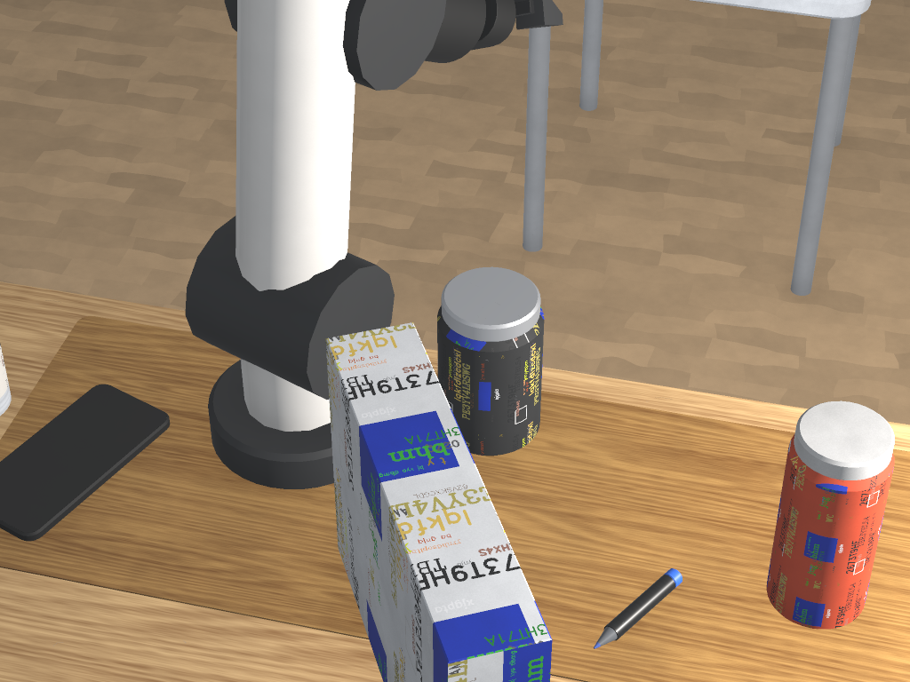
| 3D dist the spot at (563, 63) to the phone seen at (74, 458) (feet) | 5.9 |
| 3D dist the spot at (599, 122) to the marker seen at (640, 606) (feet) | 5.6 |
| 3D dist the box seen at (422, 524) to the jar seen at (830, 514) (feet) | 0.9 |
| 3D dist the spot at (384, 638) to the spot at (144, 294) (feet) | 4.8 |
